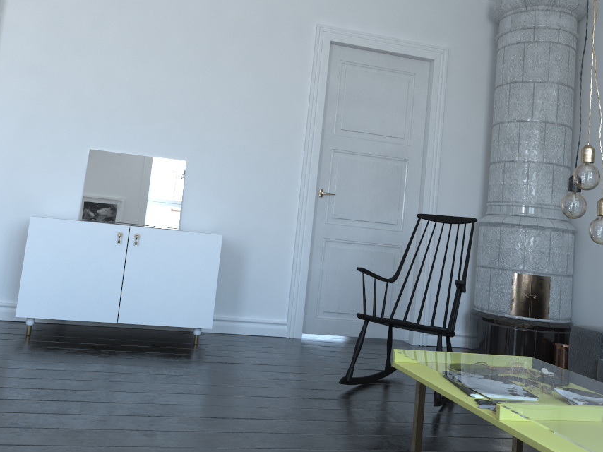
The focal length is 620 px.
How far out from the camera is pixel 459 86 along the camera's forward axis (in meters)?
5.23

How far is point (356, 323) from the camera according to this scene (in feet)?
16.6

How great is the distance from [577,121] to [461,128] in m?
0.90

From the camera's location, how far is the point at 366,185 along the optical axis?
507 cm

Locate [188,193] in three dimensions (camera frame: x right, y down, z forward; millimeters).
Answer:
(-842, -241, 4637)

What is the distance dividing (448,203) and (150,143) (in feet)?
8.11

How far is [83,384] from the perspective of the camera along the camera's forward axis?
298 cm

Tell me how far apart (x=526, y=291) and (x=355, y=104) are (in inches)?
76.0

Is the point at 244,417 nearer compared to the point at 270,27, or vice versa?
the point at 244,417

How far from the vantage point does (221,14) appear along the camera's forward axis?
467cm

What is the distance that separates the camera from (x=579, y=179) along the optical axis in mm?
1820

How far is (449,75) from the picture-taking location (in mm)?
5204

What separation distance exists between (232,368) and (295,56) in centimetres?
248

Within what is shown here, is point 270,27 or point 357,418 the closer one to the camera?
point 357,418

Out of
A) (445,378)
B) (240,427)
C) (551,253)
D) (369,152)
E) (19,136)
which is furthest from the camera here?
(369,152)

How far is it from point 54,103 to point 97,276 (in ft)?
4.44

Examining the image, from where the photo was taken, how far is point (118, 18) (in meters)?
4.47

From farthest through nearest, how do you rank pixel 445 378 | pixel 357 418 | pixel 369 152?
pixel 369 152, pixel 357 418, pixel 445 378

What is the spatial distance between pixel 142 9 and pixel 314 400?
3079mm

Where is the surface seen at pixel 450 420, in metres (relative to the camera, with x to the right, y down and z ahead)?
(0.70, 0.91, 3.06)

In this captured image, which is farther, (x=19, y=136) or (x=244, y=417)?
(x=19, y=136)

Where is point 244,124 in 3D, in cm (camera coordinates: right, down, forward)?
(-44, -78, 474)

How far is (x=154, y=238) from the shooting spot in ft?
13.2
